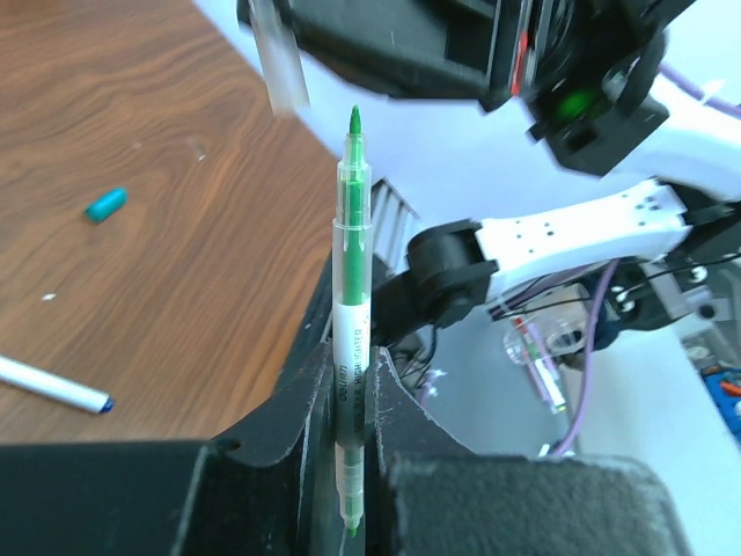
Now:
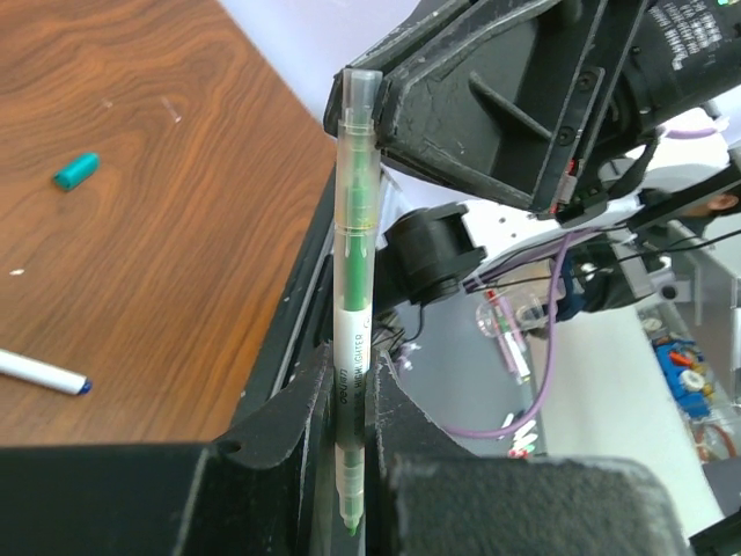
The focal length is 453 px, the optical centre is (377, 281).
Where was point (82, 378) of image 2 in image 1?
[105, 396]
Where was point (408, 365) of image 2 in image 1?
[433, 391]
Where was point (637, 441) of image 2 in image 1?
[693, 480]
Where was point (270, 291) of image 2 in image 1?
[290, 317]
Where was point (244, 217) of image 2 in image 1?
[265, 246]
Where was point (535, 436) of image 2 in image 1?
hidden
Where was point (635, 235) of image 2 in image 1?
[665, 254]
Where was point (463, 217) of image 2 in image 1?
[477, 232]
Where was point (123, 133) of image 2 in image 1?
[150, 171]
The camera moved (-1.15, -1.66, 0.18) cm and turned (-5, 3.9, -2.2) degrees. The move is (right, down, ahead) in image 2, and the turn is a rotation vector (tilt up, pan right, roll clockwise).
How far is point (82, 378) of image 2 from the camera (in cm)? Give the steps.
In image 1: (105, 396)
Lens distortion: small
Without the rotation = (105, 396) rotated by (5, -3.9, 2.2) degrees = (63, 348)
Shift in y = 348 - 378 = -30 px
Pixels from centre = 348 - 281 = 67 px
Depth = (focal length * move down - pixels from centre * move ahead) / shift = (453 * (-1.66) - 67 * 0.18) / (-30) = (-751.98 - 12.06) / (-30) = -764.04 / (-30) = 25.5 cm
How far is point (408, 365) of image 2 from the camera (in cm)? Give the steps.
In image 1: (433, 391)
Lens distortion: small
Without the rotation = (433, 391) rotated by (5, -3.9, 2.2) degrees = (398, 351)
Shift in y = 351 - 365 = -14 px
Pixels from centre = 351 - 281 = 70 px
Depth = (focal length * move down - pixels from centre * move ahead) / shift = (453 * (-1.66) - 70 * 0.18) / (-14) = (-751.98 - 12.6) / (-14) = -764.58 / (-14) = 54.6 cm
